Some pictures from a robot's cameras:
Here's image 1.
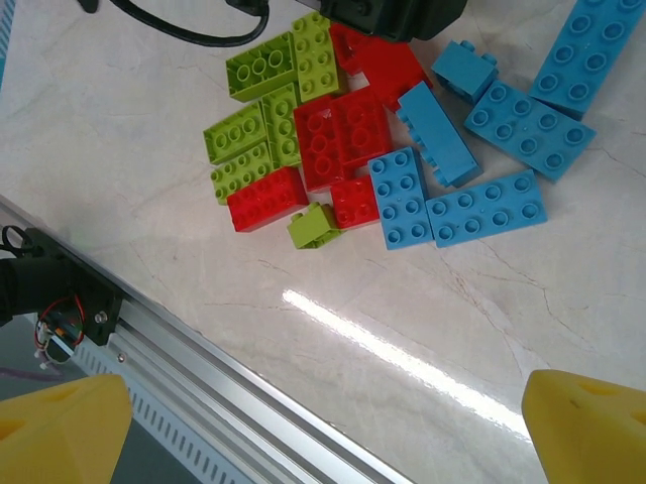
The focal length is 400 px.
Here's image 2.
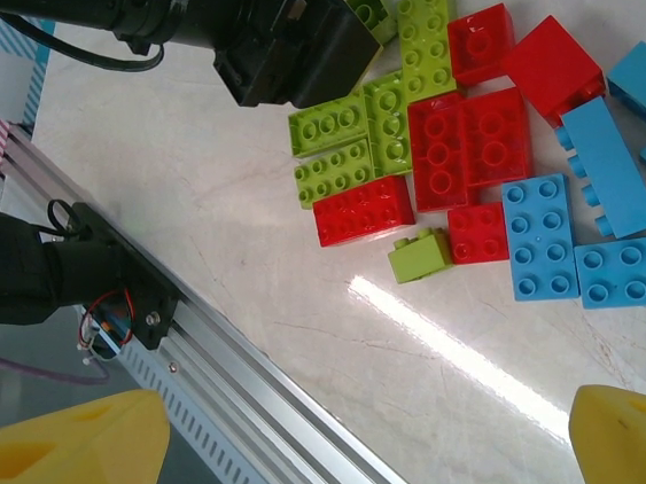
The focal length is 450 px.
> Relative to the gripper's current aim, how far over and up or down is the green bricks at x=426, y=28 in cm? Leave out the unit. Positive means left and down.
-4, -7
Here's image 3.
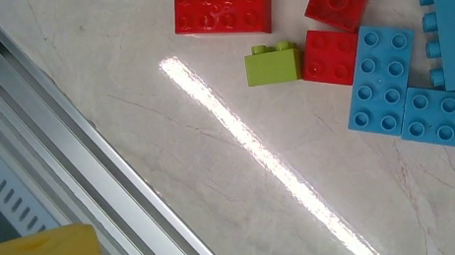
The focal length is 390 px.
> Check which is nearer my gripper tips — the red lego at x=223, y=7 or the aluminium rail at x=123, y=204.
red lego
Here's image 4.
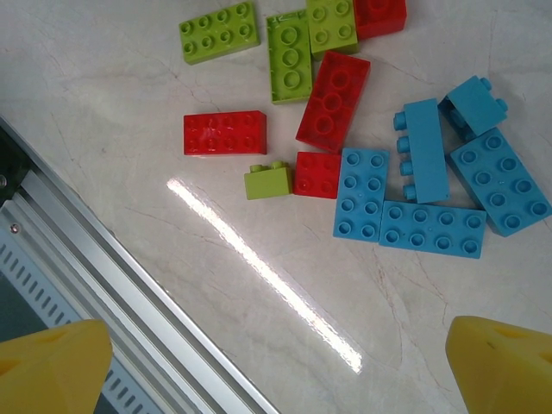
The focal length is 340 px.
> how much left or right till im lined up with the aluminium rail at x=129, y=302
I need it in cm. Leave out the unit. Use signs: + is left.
+14
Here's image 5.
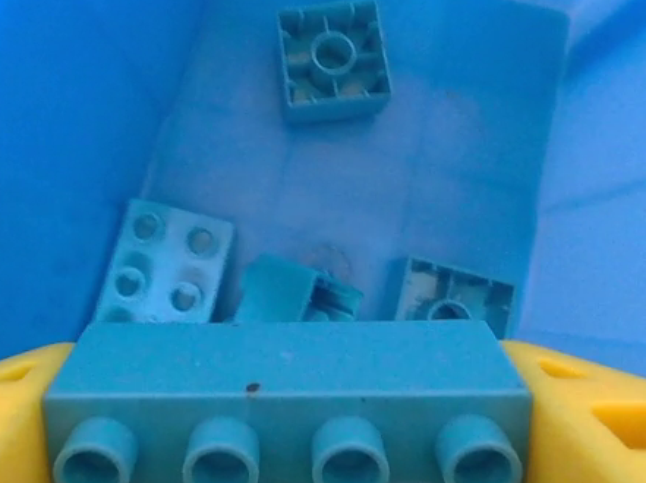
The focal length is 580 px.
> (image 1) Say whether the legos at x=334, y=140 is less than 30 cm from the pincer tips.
yes
